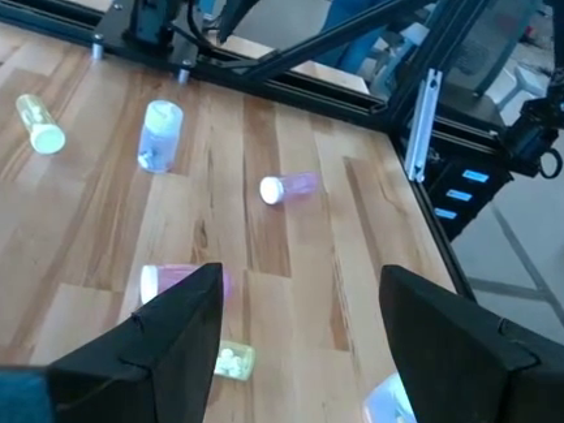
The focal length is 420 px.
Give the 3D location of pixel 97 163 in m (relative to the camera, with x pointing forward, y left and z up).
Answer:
(0.377, 0.168, 0.044)

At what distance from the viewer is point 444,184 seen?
2.244 feet

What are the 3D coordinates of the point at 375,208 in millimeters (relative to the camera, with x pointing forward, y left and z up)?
(482, -106, 3)

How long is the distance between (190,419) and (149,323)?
0.02m

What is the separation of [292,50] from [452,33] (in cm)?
20.1

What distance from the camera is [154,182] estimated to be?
0.39 m

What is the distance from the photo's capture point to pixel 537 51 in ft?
14.44

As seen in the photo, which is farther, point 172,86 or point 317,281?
point 172,86

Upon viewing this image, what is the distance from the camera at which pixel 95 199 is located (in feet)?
1.13

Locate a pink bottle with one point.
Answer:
(169, 275)

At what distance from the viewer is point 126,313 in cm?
28.5

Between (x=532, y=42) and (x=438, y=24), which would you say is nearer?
(x=438, y=24)

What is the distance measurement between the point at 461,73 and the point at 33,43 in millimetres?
2291

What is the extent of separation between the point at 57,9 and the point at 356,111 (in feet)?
1.36

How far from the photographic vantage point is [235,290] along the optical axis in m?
0.33

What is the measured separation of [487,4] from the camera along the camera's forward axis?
1.663 feet

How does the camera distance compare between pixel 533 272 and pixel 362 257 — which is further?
pixel 533 272

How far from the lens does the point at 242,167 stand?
0.45m
